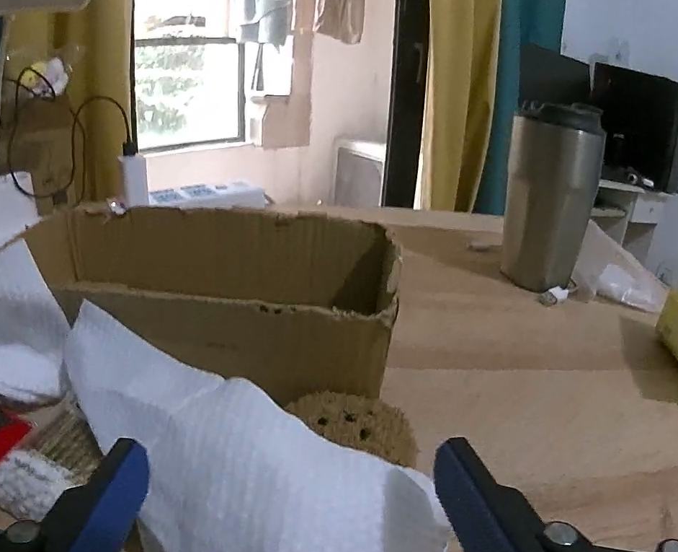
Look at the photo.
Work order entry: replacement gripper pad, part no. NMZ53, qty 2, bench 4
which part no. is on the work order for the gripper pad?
The part number is NMZ53.
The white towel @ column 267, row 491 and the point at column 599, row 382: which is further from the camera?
The point at column 599, row 382
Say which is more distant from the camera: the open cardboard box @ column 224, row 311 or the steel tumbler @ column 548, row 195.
The steel tumbler
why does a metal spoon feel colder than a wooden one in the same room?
Metal conducts heat away from your hand faster than wood does.
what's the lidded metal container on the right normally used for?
Holding drinks
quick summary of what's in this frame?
A gripper is over a wooden table with a cardboard box, white textured cloth or paper and a metal tumbler, with a window and curtains behind.
